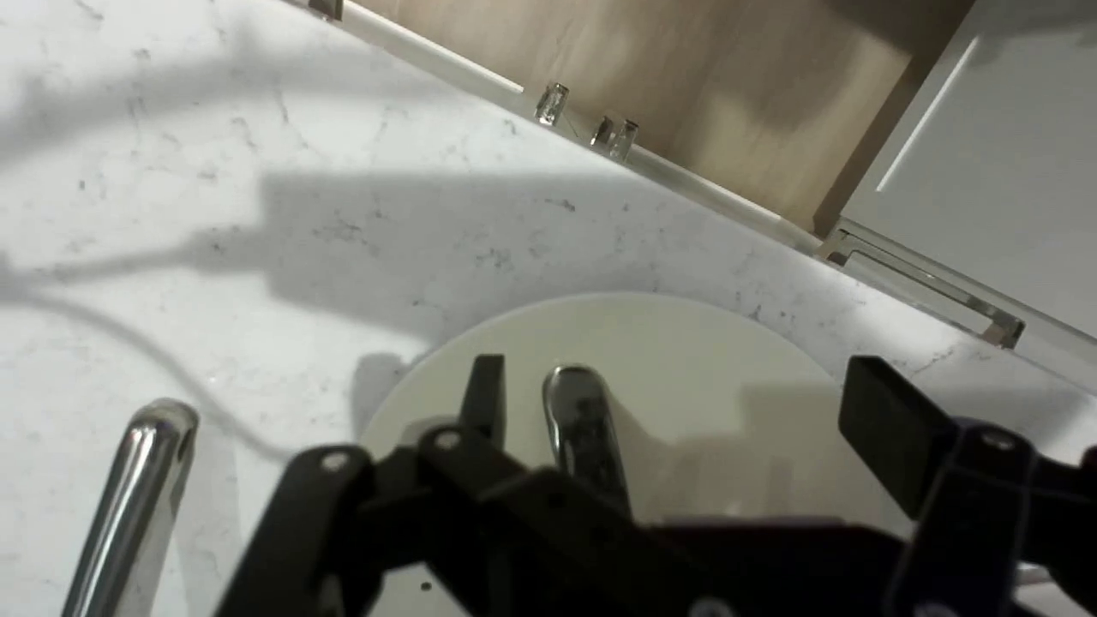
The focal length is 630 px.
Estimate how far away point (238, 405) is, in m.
0.23
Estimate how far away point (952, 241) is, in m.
0.81
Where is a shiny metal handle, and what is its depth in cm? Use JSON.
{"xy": [577, 401], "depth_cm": 21.0}
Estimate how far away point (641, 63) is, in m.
1.08
